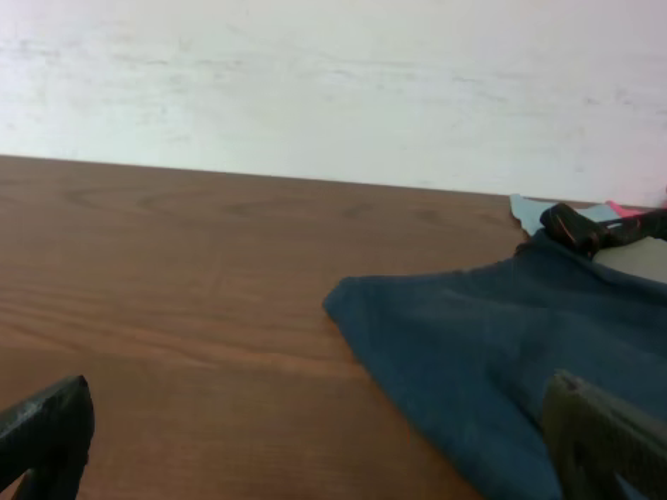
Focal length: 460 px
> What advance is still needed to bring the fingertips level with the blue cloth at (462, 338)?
About 19.7 cm, forward only.
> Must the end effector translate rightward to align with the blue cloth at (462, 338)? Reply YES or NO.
YES
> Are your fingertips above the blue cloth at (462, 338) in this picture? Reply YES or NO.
NO.
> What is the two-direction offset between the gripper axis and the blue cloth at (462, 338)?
Go 10.6 cm to the right and 12.5 cm down.
